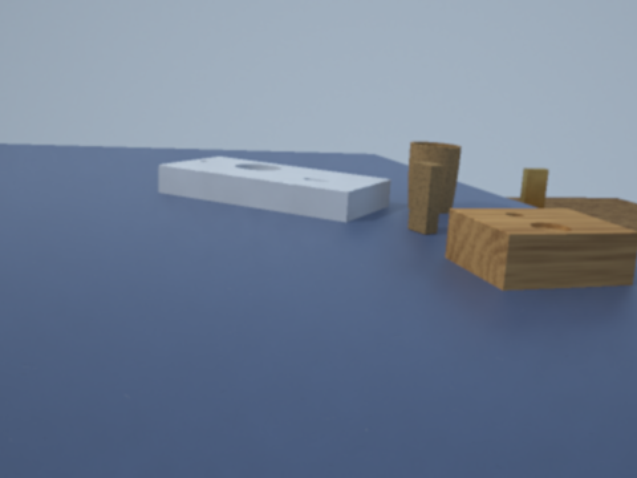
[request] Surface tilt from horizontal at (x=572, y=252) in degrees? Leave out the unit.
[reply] 90
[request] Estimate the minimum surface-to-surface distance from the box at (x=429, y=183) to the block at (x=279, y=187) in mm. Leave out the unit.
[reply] 57
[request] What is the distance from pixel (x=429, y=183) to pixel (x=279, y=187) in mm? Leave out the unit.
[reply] 150
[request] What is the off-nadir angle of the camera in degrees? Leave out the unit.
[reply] 77
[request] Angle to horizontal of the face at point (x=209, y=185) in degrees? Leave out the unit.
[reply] 90
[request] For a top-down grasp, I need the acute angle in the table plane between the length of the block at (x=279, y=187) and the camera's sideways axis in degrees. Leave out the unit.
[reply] 27
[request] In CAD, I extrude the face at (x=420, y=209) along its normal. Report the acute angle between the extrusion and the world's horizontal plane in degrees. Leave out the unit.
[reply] 0
